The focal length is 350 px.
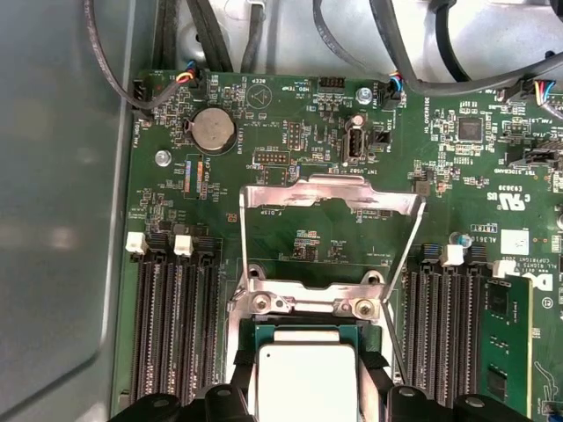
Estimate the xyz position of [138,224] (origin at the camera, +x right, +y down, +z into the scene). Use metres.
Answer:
(-0.068, 0.004, 0.165)

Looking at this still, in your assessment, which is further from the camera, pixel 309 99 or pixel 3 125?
pixel 309 99

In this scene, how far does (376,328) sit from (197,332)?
0.272 ft

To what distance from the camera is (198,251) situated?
153 mm

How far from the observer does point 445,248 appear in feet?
0.483

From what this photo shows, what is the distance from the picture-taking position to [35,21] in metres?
0.106

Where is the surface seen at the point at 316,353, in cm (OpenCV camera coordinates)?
(1.4, 5.6, 14.1)

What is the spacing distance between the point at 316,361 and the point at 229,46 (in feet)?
0.538

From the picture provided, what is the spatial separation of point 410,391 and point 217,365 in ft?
0.291

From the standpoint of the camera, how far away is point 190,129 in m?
0.160

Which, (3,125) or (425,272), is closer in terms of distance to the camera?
(3,125)

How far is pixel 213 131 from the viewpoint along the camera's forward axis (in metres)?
0.161

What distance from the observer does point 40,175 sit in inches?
4.41

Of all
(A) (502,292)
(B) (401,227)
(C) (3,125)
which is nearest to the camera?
(C) (3,125)

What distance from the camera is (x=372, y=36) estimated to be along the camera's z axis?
0.184 meters

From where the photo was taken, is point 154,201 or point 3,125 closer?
point 3,125

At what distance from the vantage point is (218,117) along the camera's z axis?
0.530 feet

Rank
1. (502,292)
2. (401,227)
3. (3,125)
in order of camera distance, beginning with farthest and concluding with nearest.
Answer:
(401,227)
(502,292)
(3,125)

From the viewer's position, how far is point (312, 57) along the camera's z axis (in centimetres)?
18.4

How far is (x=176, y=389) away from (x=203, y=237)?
0.233ft

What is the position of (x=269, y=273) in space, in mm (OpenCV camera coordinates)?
(-6, 27, 163)

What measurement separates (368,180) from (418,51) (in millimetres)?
77

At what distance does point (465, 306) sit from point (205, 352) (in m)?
0.121
